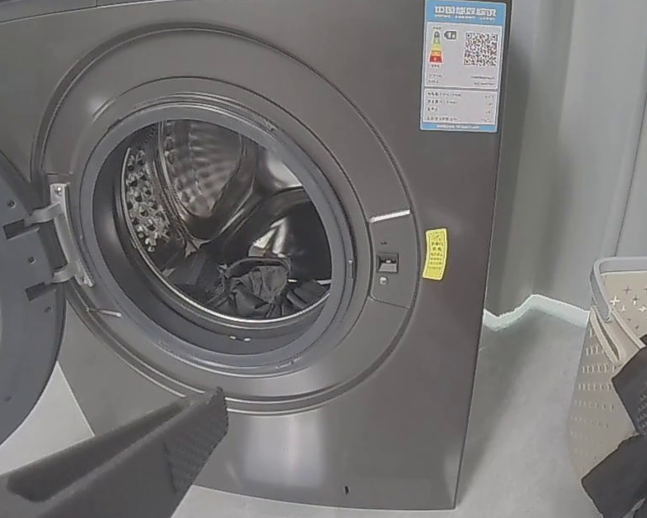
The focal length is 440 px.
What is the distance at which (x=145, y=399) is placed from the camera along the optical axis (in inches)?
24.61

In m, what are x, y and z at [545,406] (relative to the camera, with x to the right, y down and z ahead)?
(0.427, 0.314, 0.800)

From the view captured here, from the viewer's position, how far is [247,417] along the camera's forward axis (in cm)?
59.3

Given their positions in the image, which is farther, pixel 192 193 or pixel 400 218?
pixel 192 193

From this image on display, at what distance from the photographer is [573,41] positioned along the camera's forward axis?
2.526 feet

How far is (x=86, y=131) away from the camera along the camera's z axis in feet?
1.464

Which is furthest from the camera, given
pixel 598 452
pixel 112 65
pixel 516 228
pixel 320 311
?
pixel 516 228

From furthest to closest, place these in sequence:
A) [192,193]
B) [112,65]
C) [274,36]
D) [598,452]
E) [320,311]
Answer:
[192,193] > [598,452] > [320,311] > [112,65] > [274,36]

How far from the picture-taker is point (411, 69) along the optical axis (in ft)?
1.092

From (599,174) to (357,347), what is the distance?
74.4cm

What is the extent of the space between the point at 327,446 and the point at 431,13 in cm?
53.9

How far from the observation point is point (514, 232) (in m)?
0.938

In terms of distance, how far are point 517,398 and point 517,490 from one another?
21.7cm

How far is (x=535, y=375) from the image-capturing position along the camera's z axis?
0.877 metres

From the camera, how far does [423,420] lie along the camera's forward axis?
0.534 m

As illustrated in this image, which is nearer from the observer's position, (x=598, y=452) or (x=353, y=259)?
(x=353, y=259)

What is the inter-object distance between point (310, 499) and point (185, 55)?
0.641 m

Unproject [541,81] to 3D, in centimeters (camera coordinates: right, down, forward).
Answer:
(44.0, -35.7, 76.7)

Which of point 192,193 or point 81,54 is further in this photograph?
point 192,193

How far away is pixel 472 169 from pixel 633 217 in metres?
0.833

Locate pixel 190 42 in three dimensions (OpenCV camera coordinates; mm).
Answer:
(-129, -191, 370)

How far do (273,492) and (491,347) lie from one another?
577 millimetres

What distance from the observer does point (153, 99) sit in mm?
408
